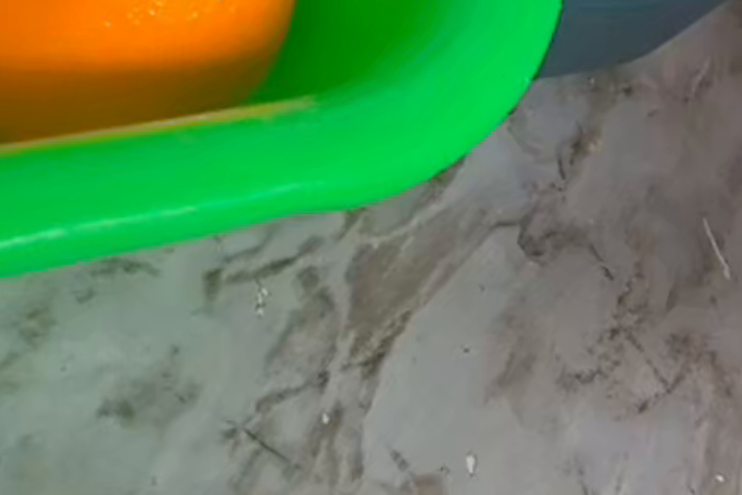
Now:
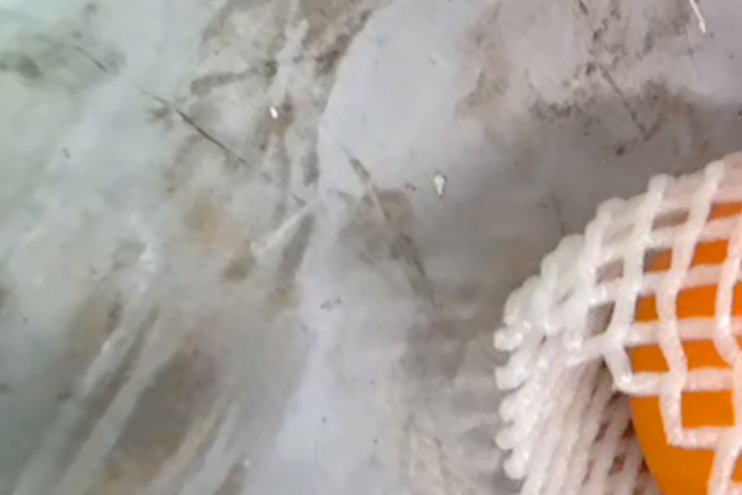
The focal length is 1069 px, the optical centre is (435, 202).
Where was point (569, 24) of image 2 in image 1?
[595, 293]
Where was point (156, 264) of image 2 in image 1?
out of view
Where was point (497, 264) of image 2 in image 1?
out of view
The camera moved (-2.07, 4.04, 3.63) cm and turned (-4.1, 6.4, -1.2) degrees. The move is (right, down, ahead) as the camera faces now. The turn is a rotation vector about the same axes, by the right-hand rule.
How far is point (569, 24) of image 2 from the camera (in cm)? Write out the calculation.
Match in image 1: (595, 293)
Lens distortion: small, but non-square pixels can throw off triangulation
Estimated depth ≈ 24.2 cm
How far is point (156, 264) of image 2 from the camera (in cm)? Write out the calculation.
Match in image 1: out of view, so can't triangulate
Estimated depth ≈ 16.4 cm
